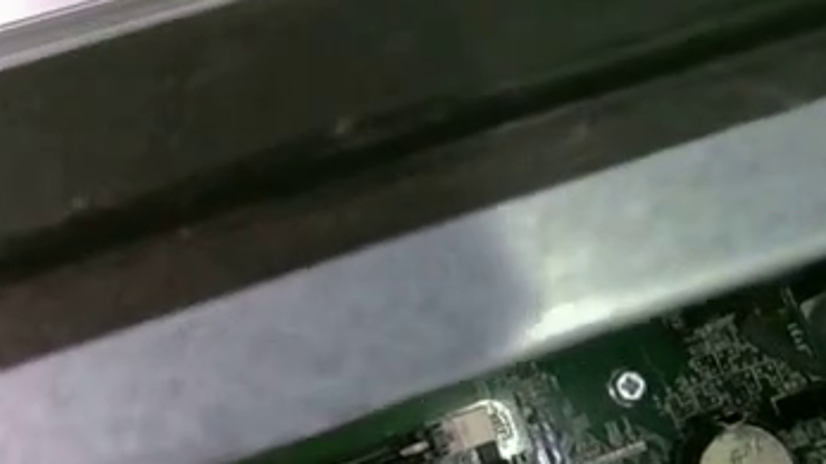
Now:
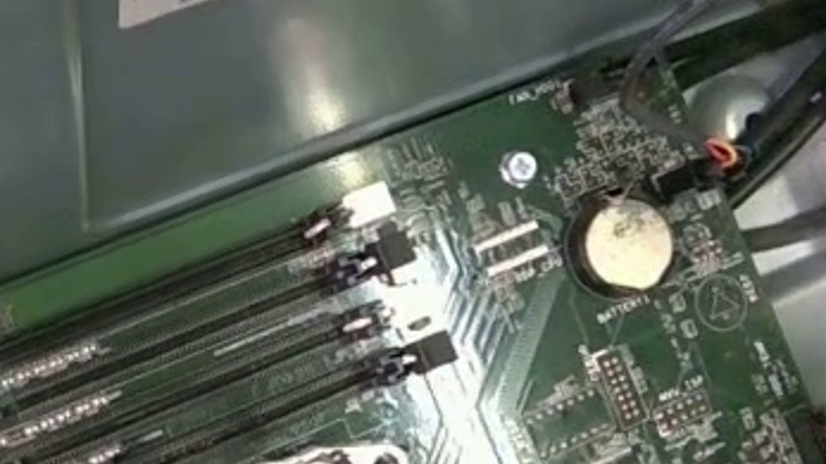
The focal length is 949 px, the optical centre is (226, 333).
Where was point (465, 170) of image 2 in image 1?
[569, 387]
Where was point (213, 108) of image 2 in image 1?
hidden
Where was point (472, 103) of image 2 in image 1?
hidden
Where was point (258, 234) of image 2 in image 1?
[353, 449]
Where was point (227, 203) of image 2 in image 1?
hidden
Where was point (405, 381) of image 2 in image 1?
out of view
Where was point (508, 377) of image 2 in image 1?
out of view
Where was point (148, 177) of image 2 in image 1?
hidden
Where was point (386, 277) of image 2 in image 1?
out of view
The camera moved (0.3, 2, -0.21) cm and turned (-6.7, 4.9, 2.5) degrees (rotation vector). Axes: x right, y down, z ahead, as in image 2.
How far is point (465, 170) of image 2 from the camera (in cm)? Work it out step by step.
In image 1: (569, 387)
Lens distortion: small
Corrected for the turn = (569, 387) rotated by (6.7, -4.9, -2.5) degrees = (480, 263)
Shift in y = 263 − 170 = 93 px
Pixels from centre = 263 − 333 = -70 px
Depth = (focal length × move down − pixels from centre × move ahead) ÷ shift = (949 × 2 − (-70) × (-0.21)) ÷ 93 = (1898 − 14.7) ÷ 93 = 1883.3 ÷ 93 = 20.3 cm
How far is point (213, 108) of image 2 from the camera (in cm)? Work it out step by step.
In image 1: hidden, so can't triangulate
Estimated depth ≈ 13.0 cm
